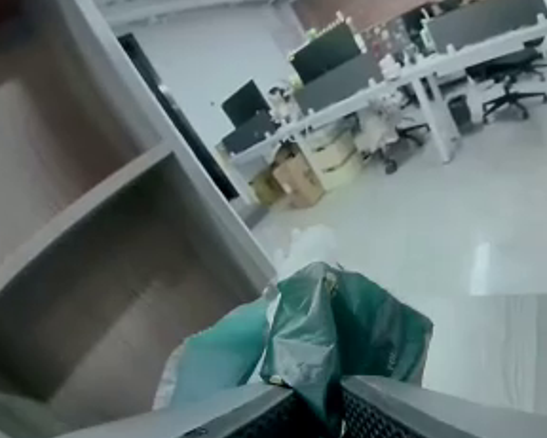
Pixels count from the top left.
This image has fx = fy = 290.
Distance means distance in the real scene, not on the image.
Prompt: What's the spatial distance between point (509, 135) and point (509, 90)? No need to be exact.
Response: 0.7 meters or so.

Prompt: what depth is point (209, 14) at
No need to be exact.
Response: 3.7 meters, roughly.

Prompt: What's the distance from my viewpoint to point (280, 198)? No need to be exact.
Response: 3.6 meters or so.

Prompt: What distance separates point (407, 281) from the camera? No need to be exact.
Response: About 1.4 meters from the camera.

Prompt: Is point (509, 135) nearer to the point the photo was taken from than point (509, 90)?
Response: yep

Prompt: what depth is point (263, 175) at
No need to be exact.
Response: It's 3.6 meters away.

